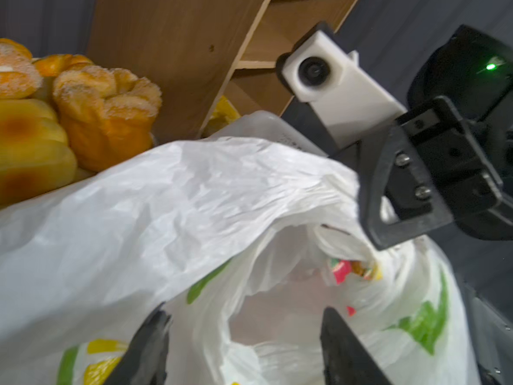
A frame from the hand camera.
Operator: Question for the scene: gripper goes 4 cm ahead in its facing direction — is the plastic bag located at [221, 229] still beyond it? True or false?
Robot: false
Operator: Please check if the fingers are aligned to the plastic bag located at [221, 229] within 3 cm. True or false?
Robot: true
